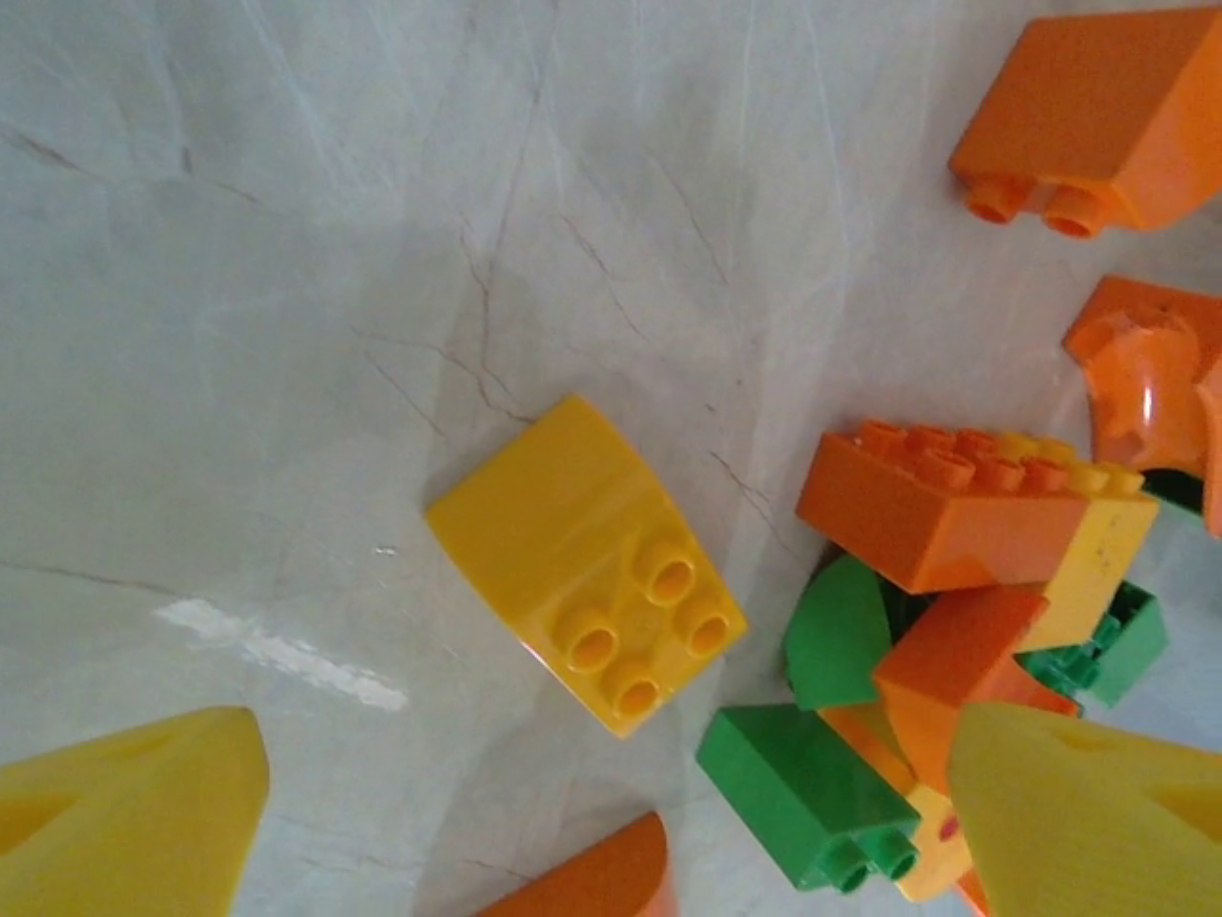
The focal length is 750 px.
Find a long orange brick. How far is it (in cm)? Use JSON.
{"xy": [923, 501], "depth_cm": 13.3}
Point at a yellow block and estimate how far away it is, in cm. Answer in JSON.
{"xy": [566, 533], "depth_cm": 11.3}
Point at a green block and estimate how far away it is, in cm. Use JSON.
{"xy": [825, 816], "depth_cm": 15.1}
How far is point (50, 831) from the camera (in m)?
0.062
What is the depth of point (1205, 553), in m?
0.278
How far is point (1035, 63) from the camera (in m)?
0.130
